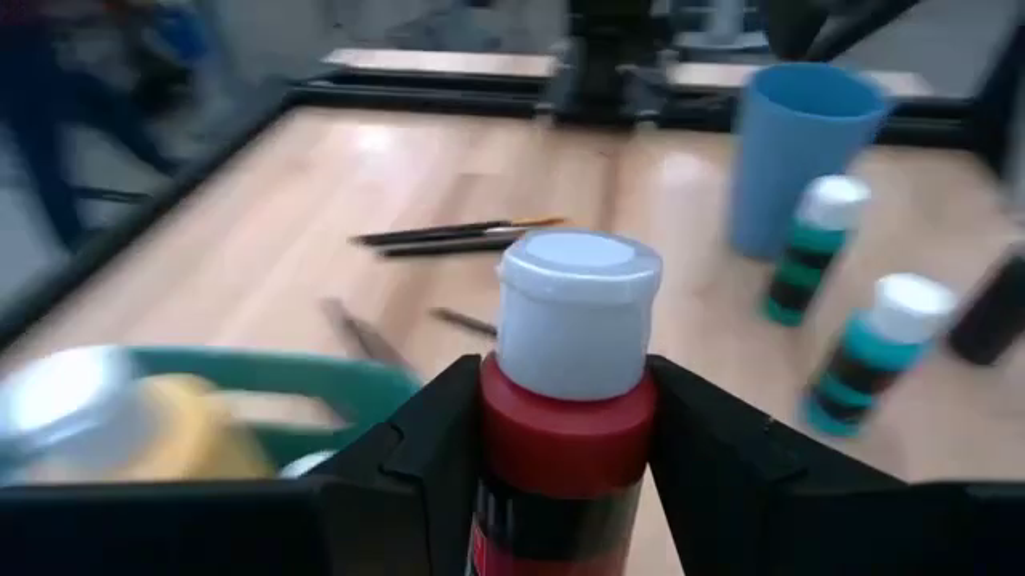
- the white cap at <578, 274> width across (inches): 0.9
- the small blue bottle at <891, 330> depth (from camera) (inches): 9.3
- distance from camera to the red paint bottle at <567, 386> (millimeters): 81
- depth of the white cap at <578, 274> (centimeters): 7.6
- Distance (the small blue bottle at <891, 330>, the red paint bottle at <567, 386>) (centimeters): 22.4
